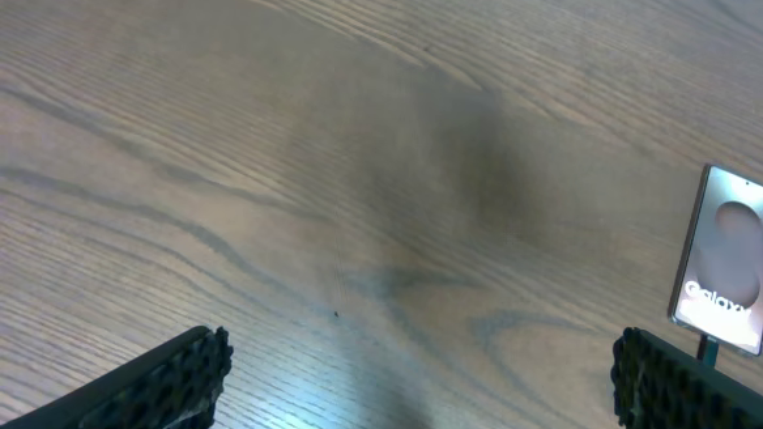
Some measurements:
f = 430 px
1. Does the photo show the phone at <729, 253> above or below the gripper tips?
above
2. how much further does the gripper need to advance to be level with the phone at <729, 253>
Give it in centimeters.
25.8 centimetres
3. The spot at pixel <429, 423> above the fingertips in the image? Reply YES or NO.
NO
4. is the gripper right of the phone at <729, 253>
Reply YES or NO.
NO
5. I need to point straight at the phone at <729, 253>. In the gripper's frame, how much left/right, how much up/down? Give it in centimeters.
right by 28.4 centimetres / down by 14.0 centimetres
